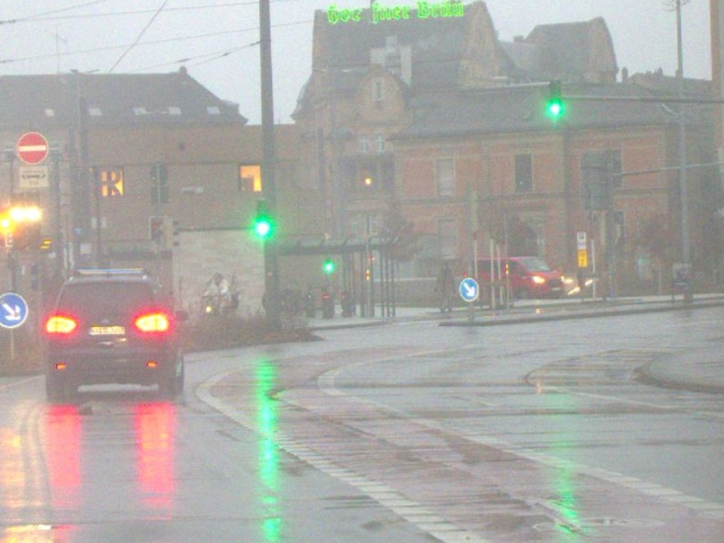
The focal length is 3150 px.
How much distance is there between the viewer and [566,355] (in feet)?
136

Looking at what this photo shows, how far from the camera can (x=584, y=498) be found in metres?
41.3

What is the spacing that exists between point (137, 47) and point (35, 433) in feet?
27.6

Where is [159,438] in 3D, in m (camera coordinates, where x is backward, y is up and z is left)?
(-55.21, -2.92, 3.55)

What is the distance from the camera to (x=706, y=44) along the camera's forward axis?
41.1m

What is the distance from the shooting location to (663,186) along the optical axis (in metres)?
41.2

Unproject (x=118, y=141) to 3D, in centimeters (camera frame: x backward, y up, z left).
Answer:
(-5942, 244, 458)

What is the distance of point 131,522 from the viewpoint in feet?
181

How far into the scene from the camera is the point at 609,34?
41375 mm

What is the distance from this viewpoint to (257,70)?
55177mm

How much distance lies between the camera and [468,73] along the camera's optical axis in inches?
1628

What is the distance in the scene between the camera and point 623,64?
41.3m

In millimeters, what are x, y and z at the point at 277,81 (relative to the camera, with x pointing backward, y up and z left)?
(-59583, 3569, 1609)
